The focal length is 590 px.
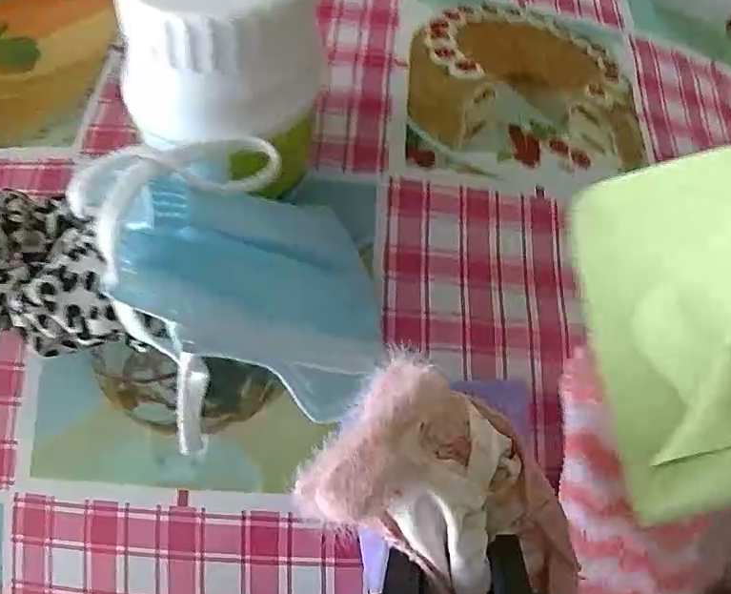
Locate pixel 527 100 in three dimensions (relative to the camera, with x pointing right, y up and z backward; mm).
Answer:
(60, 78, -212)

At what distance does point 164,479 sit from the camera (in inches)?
6.36

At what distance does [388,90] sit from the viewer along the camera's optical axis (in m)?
0.206

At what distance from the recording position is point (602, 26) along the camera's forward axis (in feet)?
0.790

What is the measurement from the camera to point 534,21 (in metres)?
0.232

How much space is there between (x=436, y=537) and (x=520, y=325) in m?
0.089

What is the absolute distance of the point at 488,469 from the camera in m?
0.112

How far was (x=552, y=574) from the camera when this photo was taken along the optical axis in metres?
0.112

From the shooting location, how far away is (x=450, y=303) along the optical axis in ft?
0.578

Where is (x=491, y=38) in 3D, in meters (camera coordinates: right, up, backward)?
(0.048, 0.109, -0.224)

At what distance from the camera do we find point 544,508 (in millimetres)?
118

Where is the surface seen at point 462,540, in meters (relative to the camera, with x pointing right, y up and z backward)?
(0.017, -0.044, -0.100)

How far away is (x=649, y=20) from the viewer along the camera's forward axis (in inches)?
9.91
